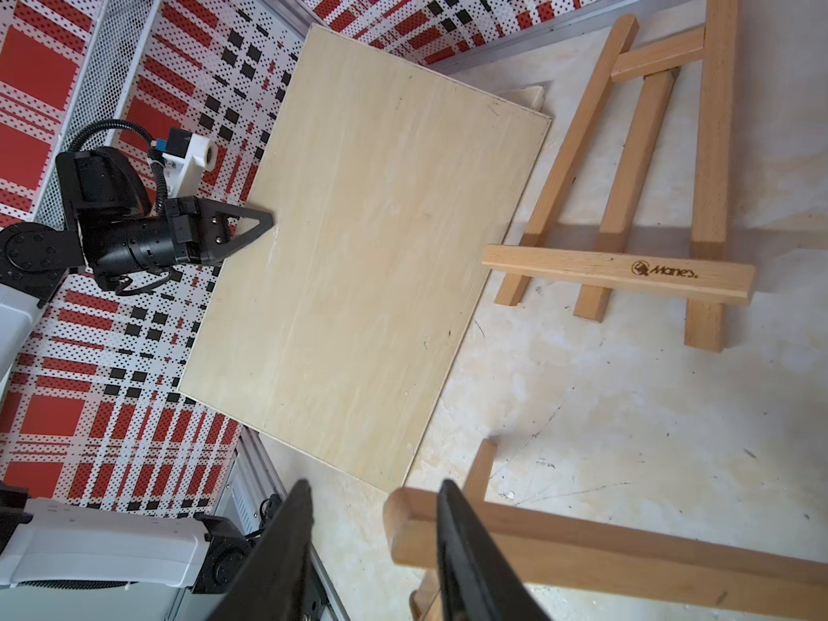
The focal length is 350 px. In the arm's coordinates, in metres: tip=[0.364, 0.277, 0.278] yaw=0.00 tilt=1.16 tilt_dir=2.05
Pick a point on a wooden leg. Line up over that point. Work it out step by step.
Wooden leg: at (557, 550)
Where the gripper would land: (492, 505)
Error right in the image ≈ 0.018 m
Error up in the image ≈ -0.013 m
Image right, in the arm's axes = (cos(yaw), sin(yaw)) = (cos(0.00), sin(0.00)) = (1.000, 0.000)
Image up, in the arm's axes = (-sin(yaw), cos(yaw)) = (0.000, 1.000)
Move = error right × image right + error up × image up = 0.018 × (1.000, 0.000) + (-0.013) × (0.000, 1.000) = (0.018, -0.013) m
Target = tip + move = (0.364, 0.277) + (0.018, -0.013) = (0.382, 0.264) m
Length of the move = √(0.018² + (-0.013)²) = 0.022 m
Lined up before the move (within 0.02 m)? 0.022 ≥ 0.02, so no
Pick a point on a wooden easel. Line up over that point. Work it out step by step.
Wooden easel: at (702, 279)
Where the gripper would land: (492, 505)
Error right in the image ≈ 0.087 m
Error up in the image ≈ 0.122 m
Image right, in the arm's axes = (cos(yaw), sin(yaw)) = (cos(0.00), sin(0.00)) = (1.000, 0.000)
Image up, in the arm's axes = (-sin(yaw), cos(yaw)) = (0.000, 1.000)
Move = error right × image right + error up × image up = 0.087 × (1.000, 0.000) + 0.122 × (0.000, 1.000) = (0.087, 0.122) m
Target = tip + move = (0.364, 0.277) + (0.087, 0.122) = (0.451, 0.399) m
Length of the move = √(0.087² + 0.122²) = 0.150 m
Lined up before the move (within 0.02 m)? 0.150 ≥ 0.02, so no
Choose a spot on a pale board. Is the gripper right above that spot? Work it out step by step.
Pale board: at (395, 169)
Where the gripper would land: (492, 505)
Error right in the image ≈ -0.114 m
Error up in the image ≈ 0.325 m
Image right, in the arm's axes = (cos(yaw), sin(yaw)) = (cos(0.00), sin(0.00)) = (1.000, 0.000)
Image up, in the arm's axes = (-sin(yaw), cos(yaw)) = (0.000, 1.000)
Move = error right × image right + error up × image up = -0.114 × (1.000, 0.000) + 0.325 × (0.000, 1.000) = (-0.114, 0.325) m
Target = tip + move = (0.364, 0.277) + (-0.114, 0.325) = (0.250, 0.602) m
Length of the move = √((-0.114)² + 0.325²) = 0.344 m
Lined up (within 0.02 m)? 0.344 ≥ 0.02, so no
